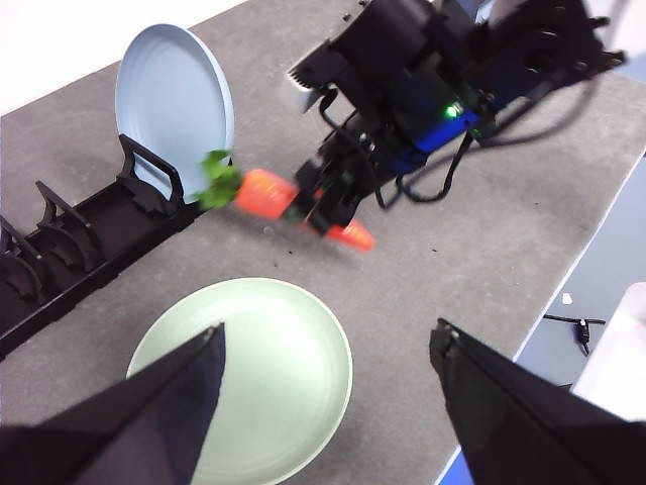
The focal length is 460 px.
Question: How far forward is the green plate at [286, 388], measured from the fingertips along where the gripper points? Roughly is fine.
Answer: 24 centimetres more.

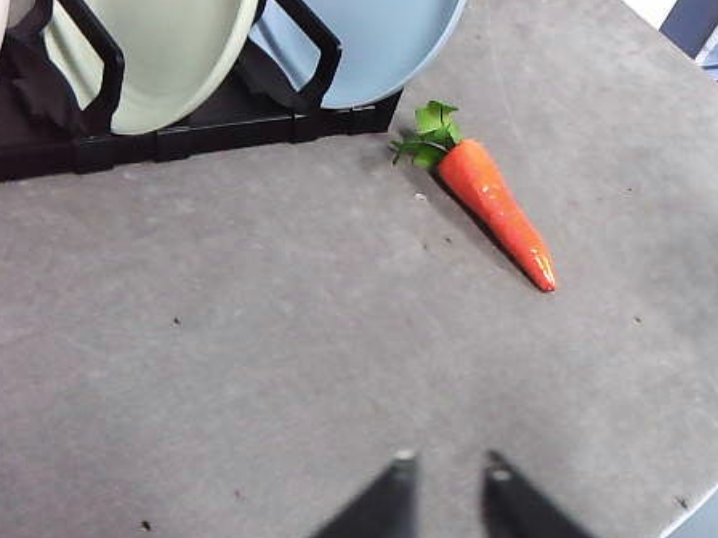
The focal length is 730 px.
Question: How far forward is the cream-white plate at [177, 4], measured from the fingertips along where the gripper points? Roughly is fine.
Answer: 37 centimetres more.

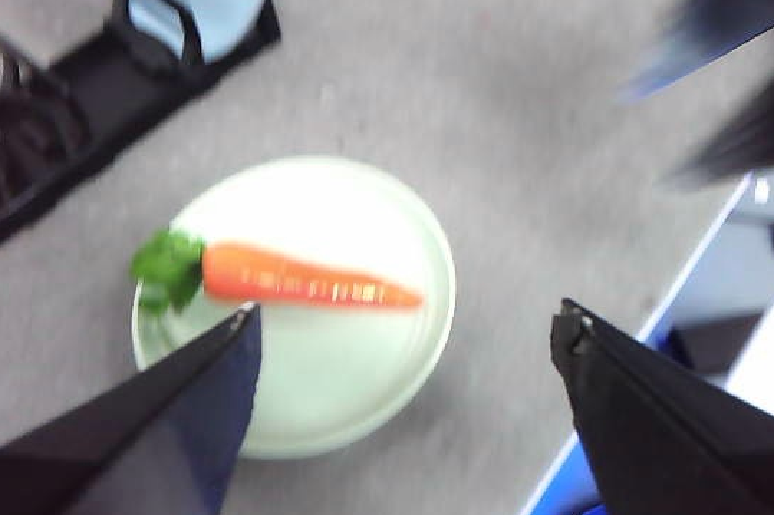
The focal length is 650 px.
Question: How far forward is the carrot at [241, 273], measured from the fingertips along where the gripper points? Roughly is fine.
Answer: 26 centimetres more.

